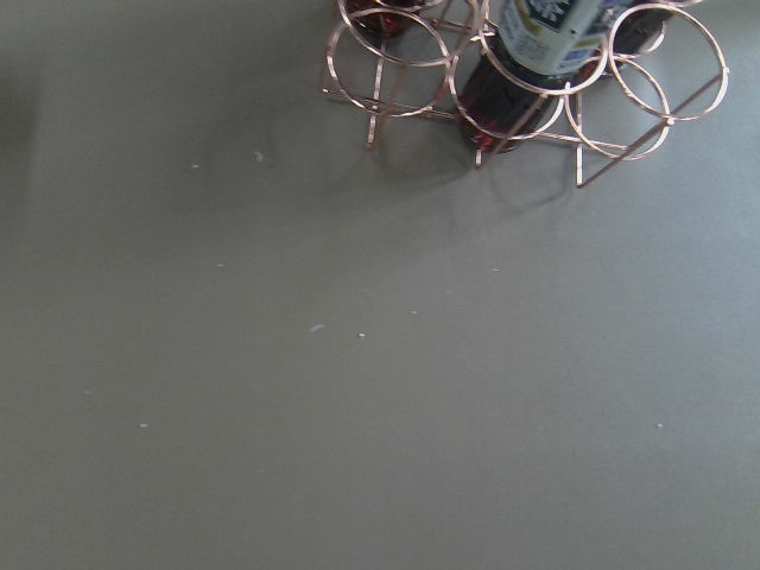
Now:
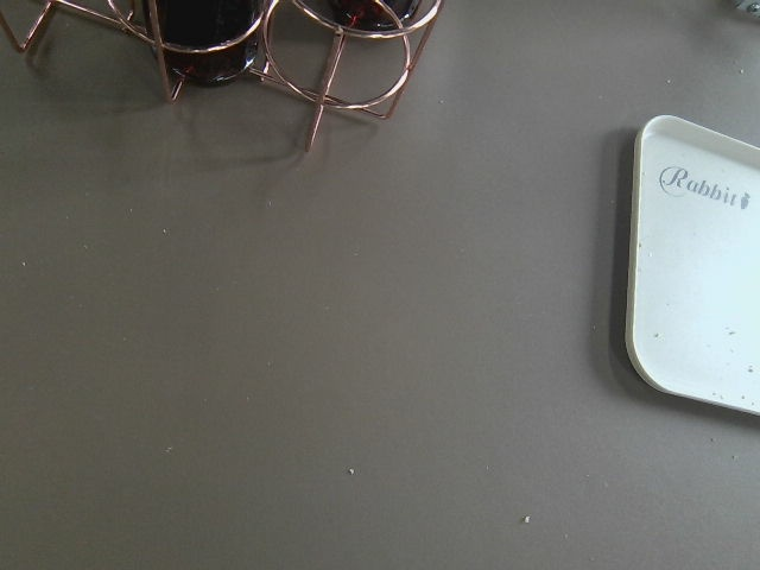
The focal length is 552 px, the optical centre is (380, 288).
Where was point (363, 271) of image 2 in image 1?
[636, 275]
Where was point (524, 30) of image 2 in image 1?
[707, 47]
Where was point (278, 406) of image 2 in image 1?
[603, 386]
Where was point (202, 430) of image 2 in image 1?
[559, 411]
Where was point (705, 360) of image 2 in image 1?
out of view
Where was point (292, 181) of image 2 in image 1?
[570, 213]
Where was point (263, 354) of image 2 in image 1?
[584, 350]
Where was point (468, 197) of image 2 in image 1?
[696, 201]
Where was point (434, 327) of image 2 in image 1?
[693, 309]
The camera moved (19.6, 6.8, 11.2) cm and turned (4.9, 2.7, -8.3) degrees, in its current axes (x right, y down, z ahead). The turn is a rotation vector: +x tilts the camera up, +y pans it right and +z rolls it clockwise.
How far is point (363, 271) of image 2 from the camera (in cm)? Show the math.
Match in image 1: (636, 275)
Lens distortion: small
With the camera's turn undone = (636, 275) rotated by (-4.9, -2.7, 8.3) degrees = (602, 357)
Disparity in x = 602 - 363 = 239 px
Pixels from centre = 602 - 380 = 222 px
Depth = (focal length · move right - pixels from centre · move ahead) / disparity = (552 · 19.6 - 222 · 11.2) / 239 = (10819.2 - 2486.4) / 239 = 8332.8 / 239 = 34.9 cm
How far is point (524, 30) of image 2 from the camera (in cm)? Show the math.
Match in image 1: (707, 47)
Lens distortion: small
With the camera's turn undone = (707, 47) rotated by (-4.9, -2.7, 8.3) degrees = (690, 151)
Disparity in x = 690 - 524 = 166 px
Pixels from centre = 690 - 380 = 310 px
Depth = (focal length · move right - pixels from centre · move ahead) / disparity = (552 · 19.6 - 310 · 11.2) / 166 = (10819.2 - 3472) / 166 = 7347.2 / 166 = 44.3 cm
